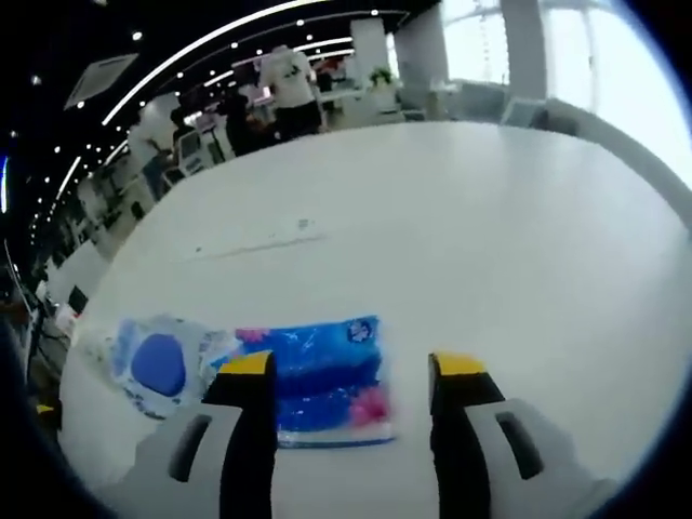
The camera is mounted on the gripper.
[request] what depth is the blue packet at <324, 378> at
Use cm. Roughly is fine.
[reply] 14 cm
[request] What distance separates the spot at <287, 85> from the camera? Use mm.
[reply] 1760 mm
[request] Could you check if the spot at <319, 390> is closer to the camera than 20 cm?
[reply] Yes
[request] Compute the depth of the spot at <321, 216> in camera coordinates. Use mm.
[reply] 333 mm
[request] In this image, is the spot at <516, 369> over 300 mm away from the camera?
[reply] No
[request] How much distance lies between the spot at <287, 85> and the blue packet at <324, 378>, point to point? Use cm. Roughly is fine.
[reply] 248 cm
